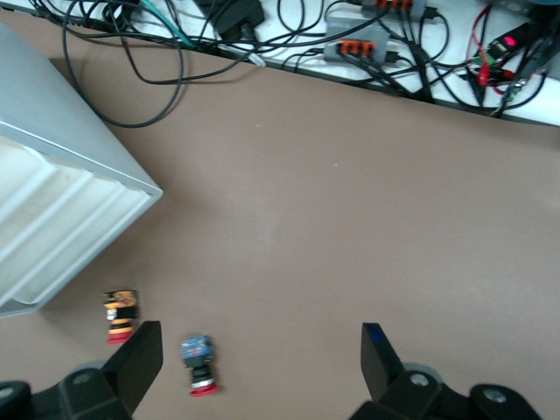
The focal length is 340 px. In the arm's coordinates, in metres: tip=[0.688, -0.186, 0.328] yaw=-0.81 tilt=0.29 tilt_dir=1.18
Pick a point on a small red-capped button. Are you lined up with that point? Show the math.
Small red-capped button: pixel (199, 363)
Going straight down, the gripper lands at: (305, 296)
Offset right in the image ~ -0.151 m
Offset up in the image ~ -0.089 m
Image right, in the arm's axes = (cos(yaw), sin(yaw)) = (cos(-0.81), sin(-0.81)) = (0.689, -0.724)
Image up, in the arm's axes = (-sin(yaw), cos(yaw)) = (0.724, 0.689)
Move = offset right * image right + offset up * image up = -0.151 * (0.689, -0.724) + (-0.089) * (0.724, 0.689) = (-0.168, 0.048) m
Target = tip + move = (0.688, -0.186) + (-0.168, 0.048) = (0.520, -0.138) m
Distance to move = sqrt((-0.168)**2 + 0.048**2) = 0.175 m
Lined up (within 0.02 m)? 0.175 >= 0.02, so no
